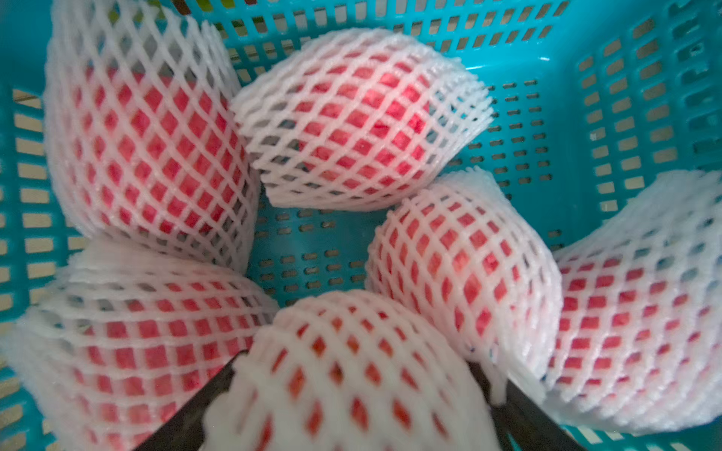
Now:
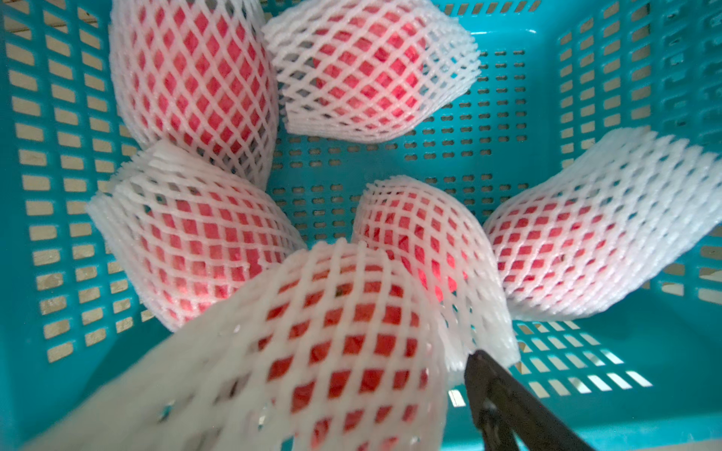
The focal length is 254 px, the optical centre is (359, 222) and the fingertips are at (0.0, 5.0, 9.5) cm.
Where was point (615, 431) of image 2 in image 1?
out of view
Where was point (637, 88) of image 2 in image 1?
[695, 116]
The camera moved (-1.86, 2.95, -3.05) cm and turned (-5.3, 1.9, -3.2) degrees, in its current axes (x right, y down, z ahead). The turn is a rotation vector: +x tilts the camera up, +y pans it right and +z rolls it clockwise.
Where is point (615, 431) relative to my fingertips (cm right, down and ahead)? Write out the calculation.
Same point in image 1: out of view, so can't triangulate
Depth ≈ 11.0 cm
Right of the camera ≈ 11.2 cm
Down from the camera ≈ 8.5 cm
Offset = (right, down, depth) - fingertips = (11.2, 8.5, 11.0) - (0.0, 5.0, 9.5) = (11.2, 3.5, 1.5) cm
Between the fingers? no
